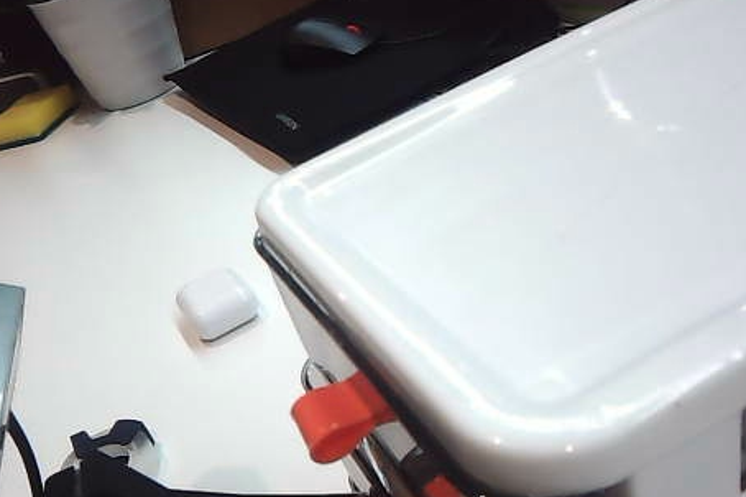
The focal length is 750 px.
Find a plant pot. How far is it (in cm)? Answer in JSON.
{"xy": [112, 28], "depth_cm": 83.8}
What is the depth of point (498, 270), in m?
0.14
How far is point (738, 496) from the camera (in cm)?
12.4
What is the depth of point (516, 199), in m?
0.16
